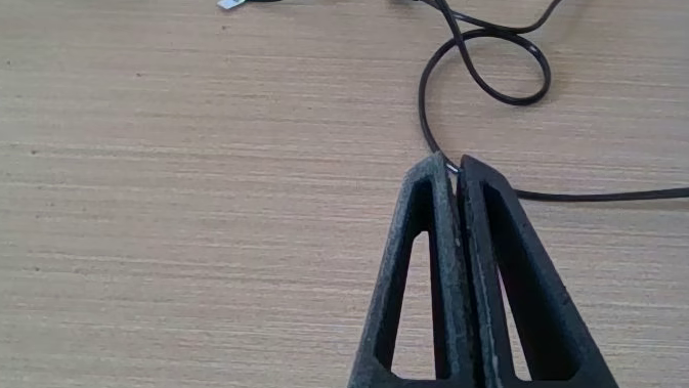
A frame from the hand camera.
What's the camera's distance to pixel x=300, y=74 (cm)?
36.4
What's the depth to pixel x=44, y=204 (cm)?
31.1
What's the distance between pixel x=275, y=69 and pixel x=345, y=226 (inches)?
4.6
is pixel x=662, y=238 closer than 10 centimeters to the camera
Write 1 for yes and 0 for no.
0
